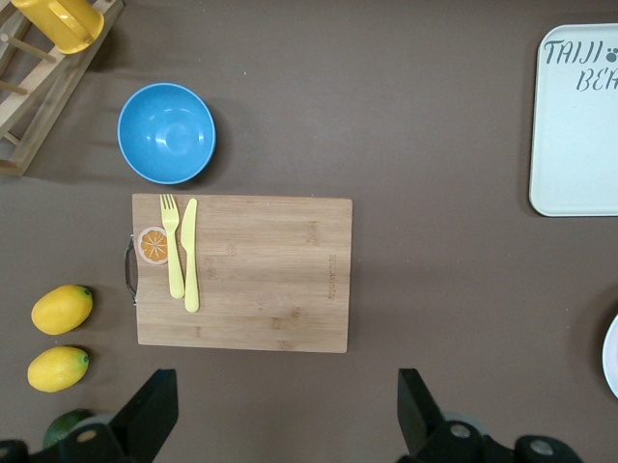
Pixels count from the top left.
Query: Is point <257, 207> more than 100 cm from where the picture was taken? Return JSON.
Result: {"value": false}
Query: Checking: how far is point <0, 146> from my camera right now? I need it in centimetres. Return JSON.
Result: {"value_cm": 55.3}
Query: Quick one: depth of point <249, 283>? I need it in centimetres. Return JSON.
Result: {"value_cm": 56.1}
